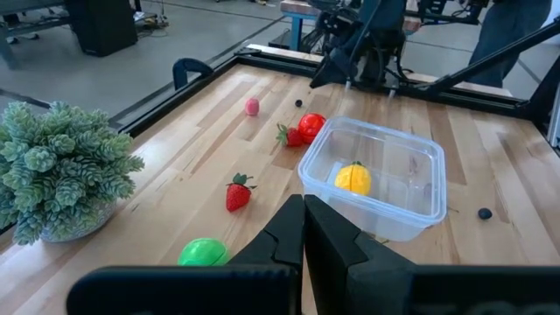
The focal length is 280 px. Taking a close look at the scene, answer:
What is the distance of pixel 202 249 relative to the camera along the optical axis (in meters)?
0.273

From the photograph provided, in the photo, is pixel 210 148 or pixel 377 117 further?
pixel 377 117

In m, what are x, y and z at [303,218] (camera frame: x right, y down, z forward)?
(0.006, 0.017, 0.084)

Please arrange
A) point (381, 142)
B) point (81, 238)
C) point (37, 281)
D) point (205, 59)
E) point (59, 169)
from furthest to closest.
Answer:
point (205, 59)
point (381, 142)
point (81, 238)
point (37, 281)
point (59, 169)

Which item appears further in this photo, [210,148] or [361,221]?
[210,148]

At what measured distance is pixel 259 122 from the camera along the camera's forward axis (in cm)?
54.9

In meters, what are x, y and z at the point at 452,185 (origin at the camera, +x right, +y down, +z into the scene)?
(0.266, 0.039, 0.439)

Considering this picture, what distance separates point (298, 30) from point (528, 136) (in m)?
1.441

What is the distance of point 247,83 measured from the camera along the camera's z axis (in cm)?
68.6

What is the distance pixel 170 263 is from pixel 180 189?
0.115 m

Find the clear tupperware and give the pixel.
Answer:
(376, 175)

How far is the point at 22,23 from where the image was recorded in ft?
10.138

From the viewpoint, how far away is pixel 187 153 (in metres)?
0.456

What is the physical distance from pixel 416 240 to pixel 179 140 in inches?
15.34

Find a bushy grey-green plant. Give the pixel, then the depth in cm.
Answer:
(57, 166), 25.3 cm

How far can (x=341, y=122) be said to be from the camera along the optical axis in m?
0.451

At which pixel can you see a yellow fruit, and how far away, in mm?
[353,178], 371 mm

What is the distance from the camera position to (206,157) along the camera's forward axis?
454 mm

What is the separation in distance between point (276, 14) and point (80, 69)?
10.671 feet

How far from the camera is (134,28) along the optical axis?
3.406m
